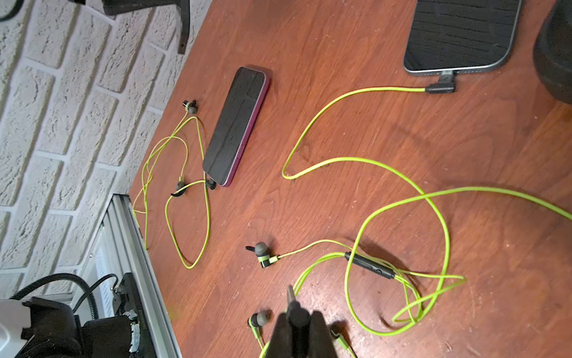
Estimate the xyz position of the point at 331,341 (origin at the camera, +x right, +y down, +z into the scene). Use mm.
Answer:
(14, 46, 76)

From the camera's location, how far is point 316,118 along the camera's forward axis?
258 mm

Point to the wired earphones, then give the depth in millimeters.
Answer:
[369, 267], 188 millimeters

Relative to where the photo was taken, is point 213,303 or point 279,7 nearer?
point 213,303

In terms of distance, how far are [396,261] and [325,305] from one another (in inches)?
2.79

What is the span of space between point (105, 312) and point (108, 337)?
0.150 m

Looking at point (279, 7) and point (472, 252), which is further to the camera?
point (279, 7)

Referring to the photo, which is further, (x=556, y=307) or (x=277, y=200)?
(x=277, y=200)

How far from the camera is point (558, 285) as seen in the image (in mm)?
128

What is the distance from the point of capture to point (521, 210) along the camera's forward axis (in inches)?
5.61

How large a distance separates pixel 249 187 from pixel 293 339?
23.6cm

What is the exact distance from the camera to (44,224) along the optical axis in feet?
1.828

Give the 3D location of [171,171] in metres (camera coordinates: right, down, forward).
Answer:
(-0.188, -0.012, 0.443)

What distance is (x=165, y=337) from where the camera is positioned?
363mm

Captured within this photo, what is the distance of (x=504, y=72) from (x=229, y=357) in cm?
33.7

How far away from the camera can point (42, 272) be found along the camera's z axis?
59.9cm

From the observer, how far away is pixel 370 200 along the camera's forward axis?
0.205m

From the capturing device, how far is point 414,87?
0.198 metres
